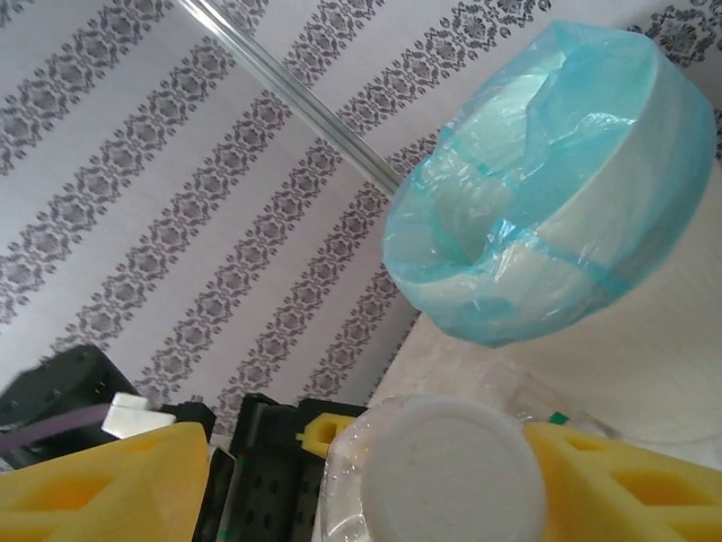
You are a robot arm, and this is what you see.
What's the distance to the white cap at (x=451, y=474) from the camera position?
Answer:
6.7 cm
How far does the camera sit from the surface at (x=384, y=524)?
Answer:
6.3 cm
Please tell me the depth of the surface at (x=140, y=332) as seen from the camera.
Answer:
74.6 cm
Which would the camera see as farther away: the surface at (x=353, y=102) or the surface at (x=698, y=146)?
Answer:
the surface at (x=353, y=102)
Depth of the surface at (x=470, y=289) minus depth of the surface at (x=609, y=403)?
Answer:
-7.3 cm
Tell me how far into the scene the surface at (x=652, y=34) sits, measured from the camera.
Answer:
45.5 cm
